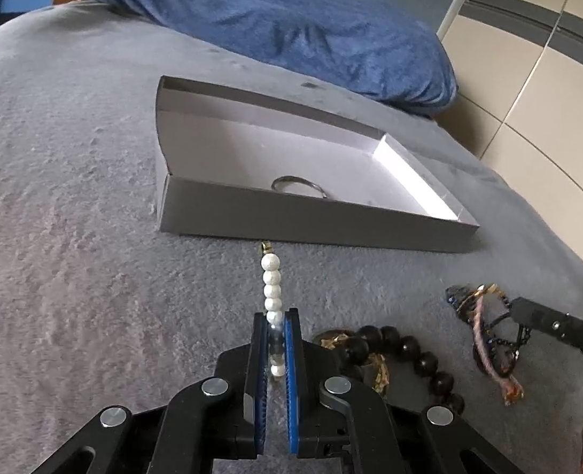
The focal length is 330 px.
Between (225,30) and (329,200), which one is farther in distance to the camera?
(225,30)

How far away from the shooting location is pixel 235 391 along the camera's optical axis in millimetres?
79

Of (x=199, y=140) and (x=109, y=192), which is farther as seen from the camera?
(x=199, y=140)

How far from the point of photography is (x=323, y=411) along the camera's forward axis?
0.241ft

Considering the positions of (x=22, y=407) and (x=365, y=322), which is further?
(x=365, y=322)

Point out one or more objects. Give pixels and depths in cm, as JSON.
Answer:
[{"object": "bed", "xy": [12, 208], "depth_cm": 13.1}, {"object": "grey box", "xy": [310, 222], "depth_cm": 19.8}]

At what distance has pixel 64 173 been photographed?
171 mm

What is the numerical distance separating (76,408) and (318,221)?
0.530ft

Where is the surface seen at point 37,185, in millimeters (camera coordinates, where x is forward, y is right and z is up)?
(152, -150, 31)

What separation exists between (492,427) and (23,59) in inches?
22.94

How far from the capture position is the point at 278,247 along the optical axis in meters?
0.199

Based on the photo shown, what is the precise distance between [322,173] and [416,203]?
122 mm

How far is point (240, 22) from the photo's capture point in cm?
80.8

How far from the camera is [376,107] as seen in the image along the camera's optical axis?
85.5cm

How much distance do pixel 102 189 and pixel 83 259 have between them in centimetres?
6.0

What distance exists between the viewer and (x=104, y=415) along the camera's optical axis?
61 mm

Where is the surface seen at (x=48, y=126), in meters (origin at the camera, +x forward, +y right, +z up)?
(0.197, -0.190, 0.088)

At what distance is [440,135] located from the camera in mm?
937
